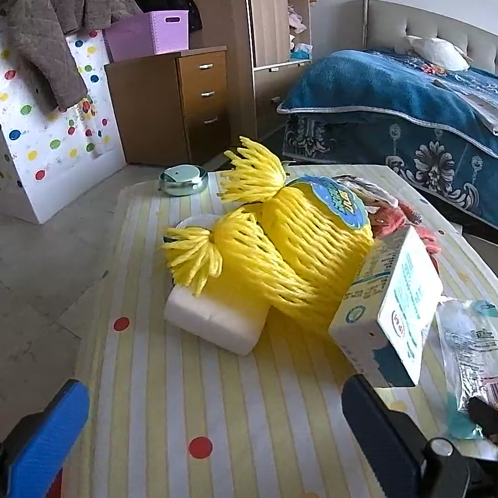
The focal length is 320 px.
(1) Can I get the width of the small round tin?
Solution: Approx. 6.4 centimetres
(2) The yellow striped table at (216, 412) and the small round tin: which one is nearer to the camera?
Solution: The yellow striped table
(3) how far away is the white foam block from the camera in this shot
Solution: Approx. 21.6 centimetres
